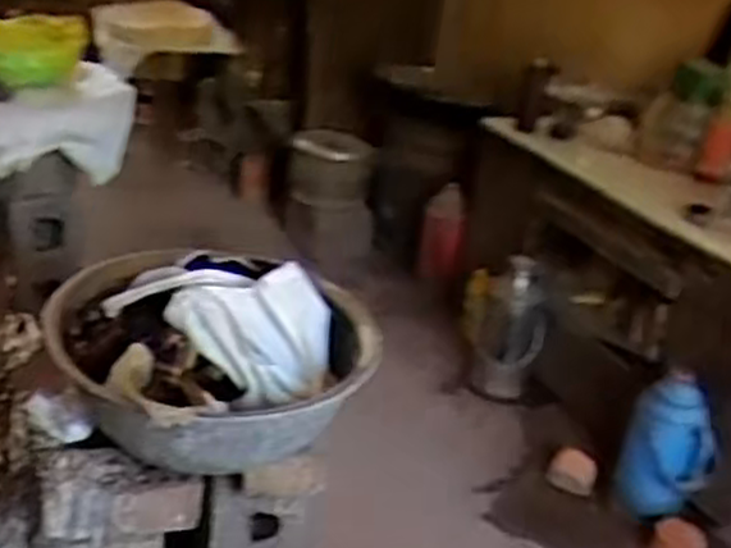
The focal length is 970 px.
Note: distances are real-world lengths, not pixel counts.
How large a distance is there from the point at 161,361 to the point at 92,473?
20.2 cm

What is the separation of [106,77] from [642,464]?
5.626ft

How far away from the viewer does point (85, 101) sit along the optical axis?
7.823 ft

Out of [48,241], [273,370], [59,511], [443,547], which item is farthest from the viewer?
[48,241]

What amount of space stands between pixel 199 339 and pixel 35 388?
0.290 metres

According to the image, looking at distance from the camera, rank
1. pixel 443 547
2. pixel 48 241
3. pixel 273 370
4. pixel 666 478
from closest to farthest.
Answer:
1. pixel 273 370
2. pixel 443 547
3. pixel 666 478
4. pixel 48 241

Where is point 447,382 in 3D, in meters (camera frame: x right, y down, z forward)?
(0.249, 0.329, 2.965)

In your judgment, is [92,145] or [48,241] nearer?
[92,145]

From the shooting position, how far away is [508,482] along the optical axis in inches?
97.68

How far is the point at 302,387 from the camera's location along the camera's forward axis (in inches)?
63.31

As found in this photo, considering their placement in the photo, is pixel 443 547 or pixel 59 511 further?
pixel 443 547

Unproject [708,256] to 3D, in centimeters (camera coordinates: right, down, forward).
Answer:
(85.8, -4.3, 247.1)

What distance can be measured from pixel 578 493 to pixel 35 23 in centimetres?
180.1

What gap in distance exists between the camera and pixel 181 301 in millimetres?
1479

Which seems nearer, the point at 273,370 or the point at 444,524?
the point at 273,370

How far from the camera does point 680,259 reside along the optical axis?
2.469m

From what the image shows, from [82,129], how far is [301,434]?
1.182 meters

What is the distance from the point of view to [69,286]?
1.578 m

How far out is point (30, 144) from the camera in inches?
86.05

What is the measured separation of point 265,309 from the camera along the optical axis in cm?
157.6

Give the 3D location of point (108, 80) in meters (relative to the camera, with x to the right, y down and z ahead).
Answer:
(-0.700, -0.528, 2.605)

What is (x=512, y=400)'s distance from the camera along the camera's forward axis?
2818 mm

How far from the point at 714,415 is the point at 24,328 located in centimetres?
170.9
